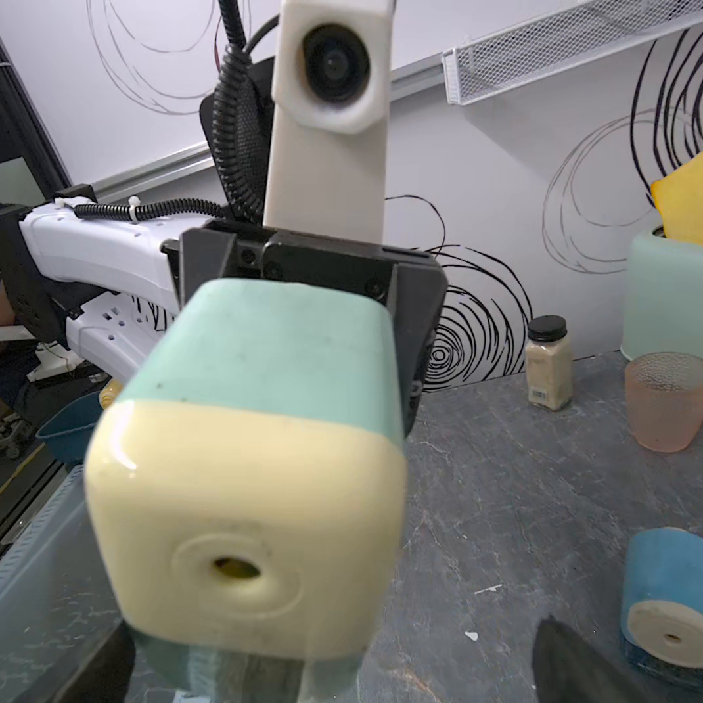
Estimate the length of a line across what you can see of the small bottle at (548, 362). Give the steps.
True span ≈ 11.0 cm
Edges: (548, 315), (548, 408)
Span in the image = 408 − 315 = 93 px
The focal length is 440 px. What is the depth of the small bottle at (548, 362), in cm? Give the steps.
Distance from the camera = focal length × true span ÷ span in the image = 440 × 11.0 ÷ 93 = 52.0 cm
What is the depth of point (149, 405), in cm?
6.3
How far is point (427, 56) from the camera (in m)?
0.532
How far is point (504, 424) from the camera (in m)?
0.574
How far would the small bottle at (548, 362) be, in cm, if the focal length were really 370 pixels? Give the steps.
Distance from the camera = focal length × true span ÷ span in the image = 370 × 11.0 ÷ 93 = 43.8 cm
